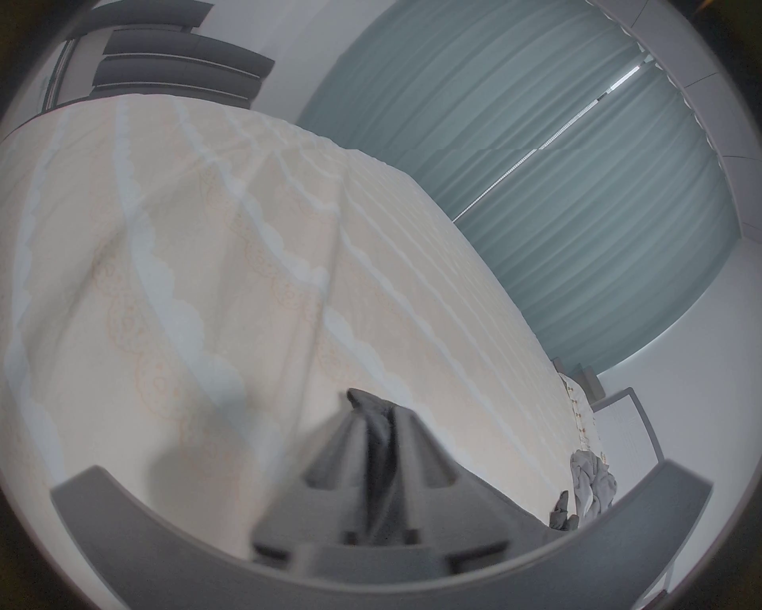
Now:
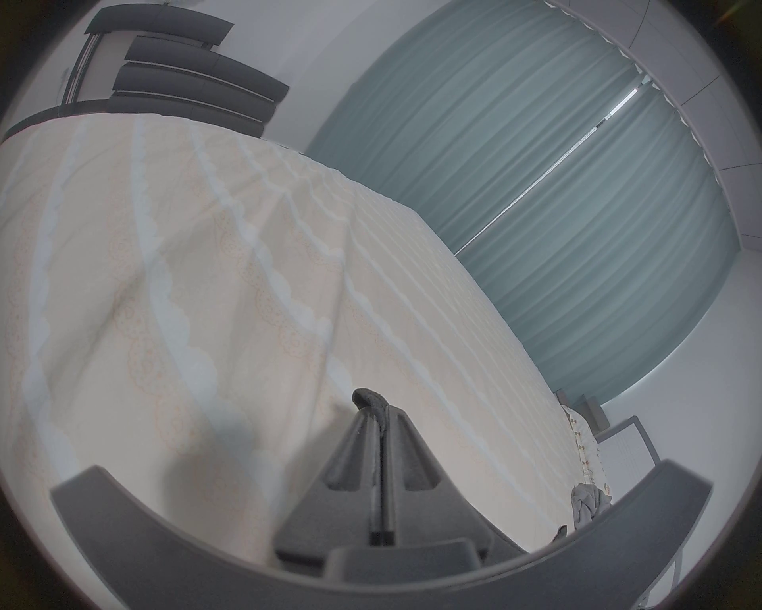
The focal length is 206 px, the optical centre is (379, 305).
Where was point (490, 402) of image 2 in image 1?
[492, 362]
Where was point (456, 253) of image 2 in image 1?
[454, 219]
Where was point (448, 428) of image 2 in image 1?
[453, 385]
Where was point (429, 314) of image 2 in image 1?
[429, 273]
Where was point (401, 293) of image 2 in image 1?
[399, 250]
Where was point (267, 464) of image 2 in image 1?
[262, 424]
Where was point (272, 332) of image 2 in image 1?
[264, 283]
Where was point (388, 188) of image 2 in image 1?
[382, 154]
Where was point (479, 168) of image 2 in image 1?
[476, 132]
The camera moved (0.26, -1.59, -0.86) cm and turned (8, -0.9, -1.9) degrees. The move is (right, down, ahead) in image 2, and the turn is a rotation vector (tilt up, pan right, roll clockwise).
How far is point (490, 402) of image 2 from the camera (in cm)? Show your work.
In image 1: (492, 362)
Lens distortion: too large to triangulate
Depth by eye ≈ 26.4 cm
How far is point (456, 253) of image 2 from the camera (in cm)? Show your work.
In image 1: (454, 219)
Lens distortion: small
Corrected for the turn = (454, 219) rotated by (-8, 0.9, 1.9) degrees = (456, 253)
Shift in x = 456 - 456 = 0 px, too small to triangulate
Depth by eye ≈ 127.0 cm
